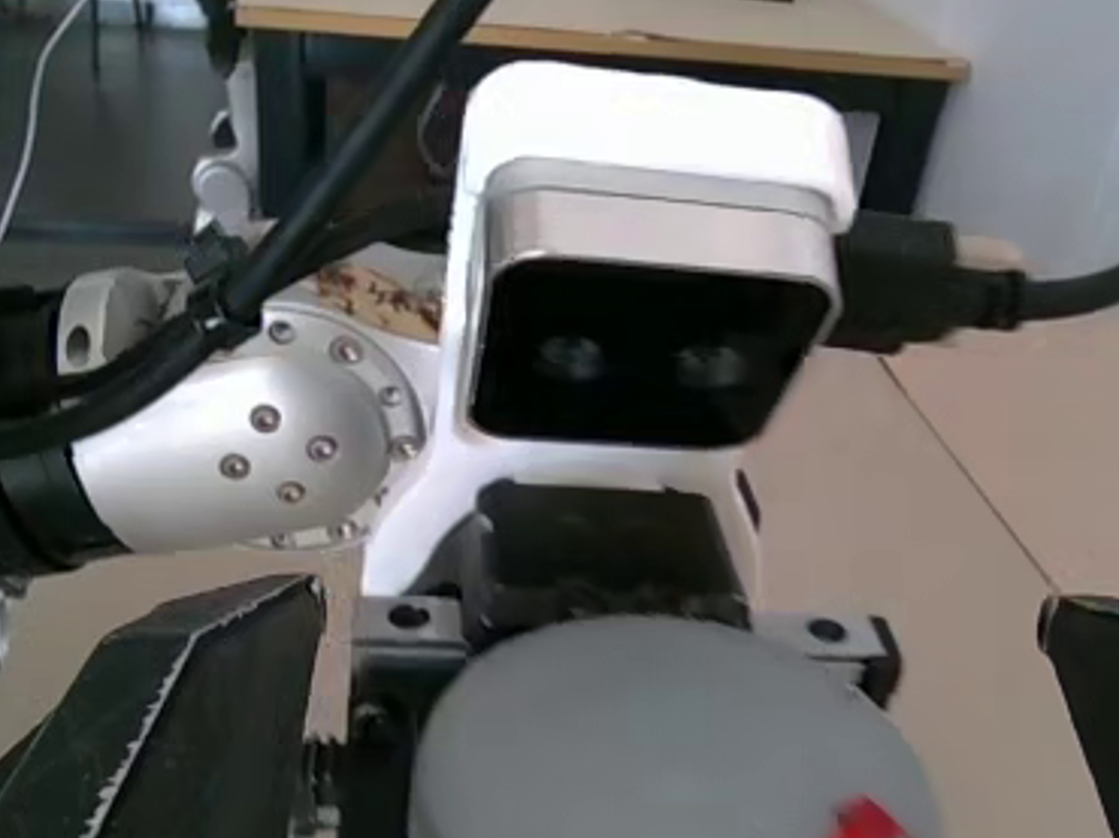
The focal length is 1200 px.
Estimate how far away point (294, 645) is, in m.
0.097
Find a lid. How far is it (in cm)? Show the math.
Pixel: (657, 821)
Edges: (412, 833), (933, 833)
Span in the image = 933 - 412 = 521 px
Actual span ≈ 4.2 cm
Distance = focal length × actual span / span in the image = 1200 × 4.2 / 521 = 9.7 cm
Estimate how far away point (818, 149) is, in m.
0.133
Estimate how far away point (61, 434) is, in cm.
18.6
